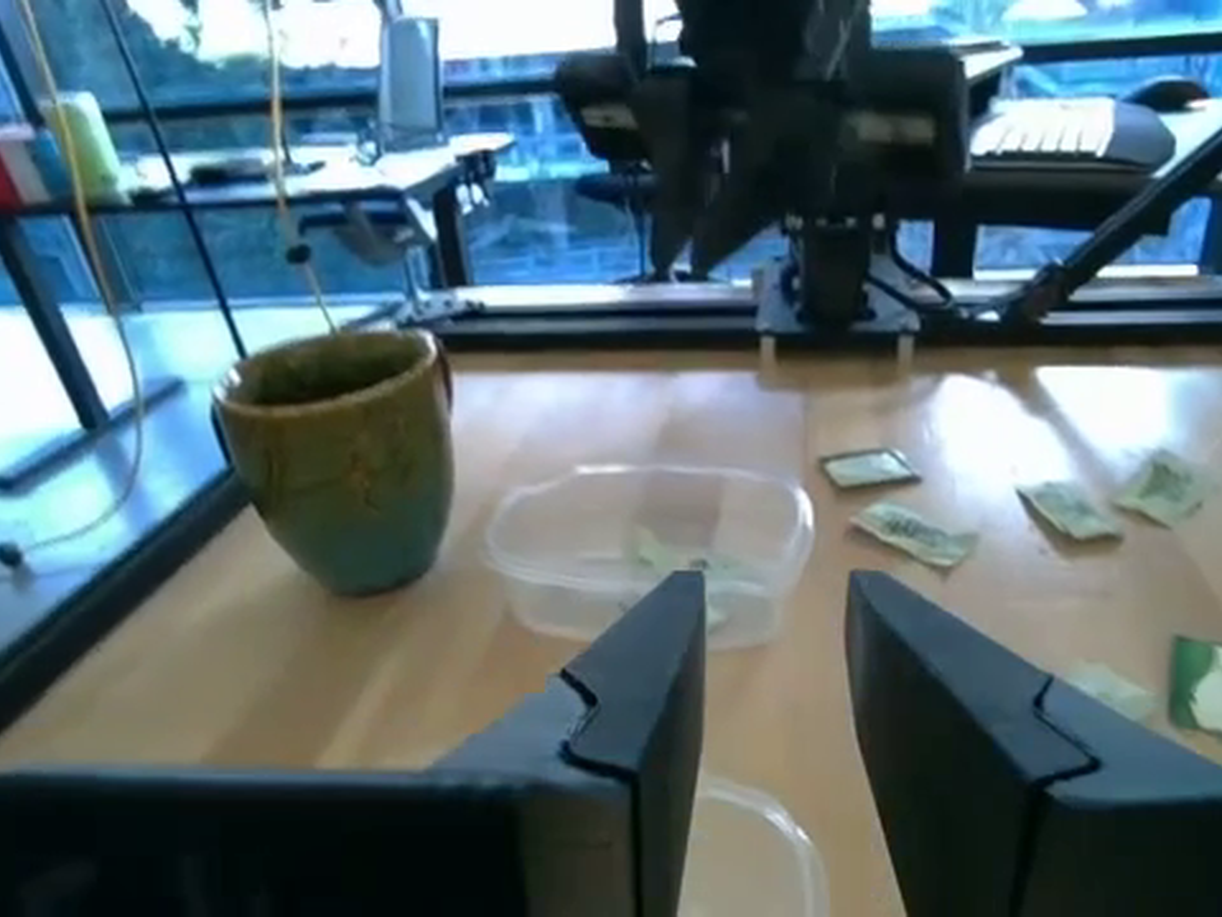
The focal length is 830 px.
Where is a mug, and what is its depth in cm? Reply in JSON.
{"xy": [375, 454], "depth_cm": 36.6}
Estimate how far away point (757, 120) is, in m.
0.339
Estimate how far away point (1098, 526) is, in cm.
42.3
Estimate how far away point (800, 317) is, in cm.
65.7
